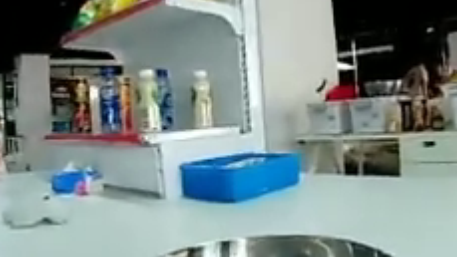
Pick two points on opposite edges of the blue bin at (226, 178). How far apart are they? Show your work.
Real span: about 32.0 cm
Edge pixels: (181, 186), (300, 168)
Span in the image = sqrt((300 - 181)^2 + (186 - 168)^2) = 120 px
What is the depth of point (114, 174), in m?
1.184
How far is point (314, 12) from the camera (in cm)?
355.7
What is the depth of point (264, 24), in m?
3.054
